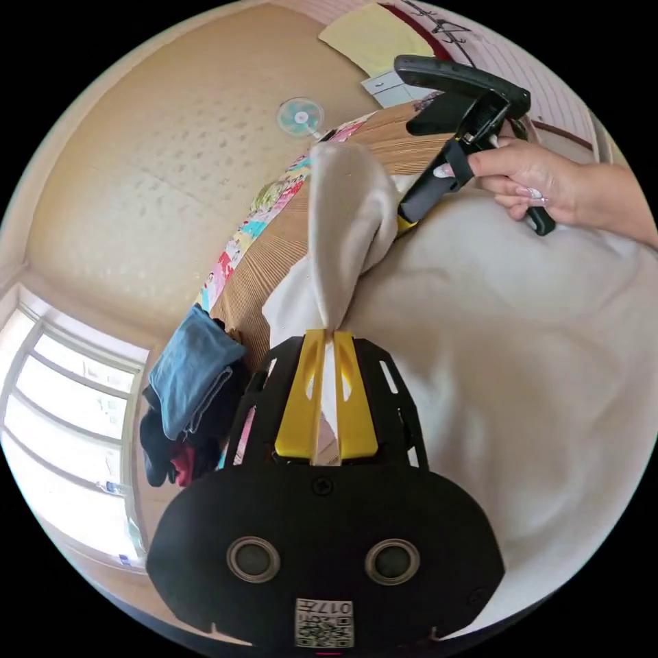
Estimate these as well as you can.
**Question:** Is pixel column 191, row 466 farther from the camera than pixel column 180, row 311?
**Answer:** No.

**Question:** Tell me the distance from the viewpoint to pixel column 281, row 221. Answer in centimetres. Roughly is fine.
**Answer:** The depth is 97 cm.

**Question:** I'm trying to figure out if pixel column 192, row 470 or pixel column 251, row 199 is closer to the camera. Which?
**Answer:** Pixel column 192, row 470 is in front.

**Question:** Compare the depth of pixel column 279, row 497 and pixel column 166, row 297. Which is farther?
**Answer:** Pixel column 166, row 297 is farther.

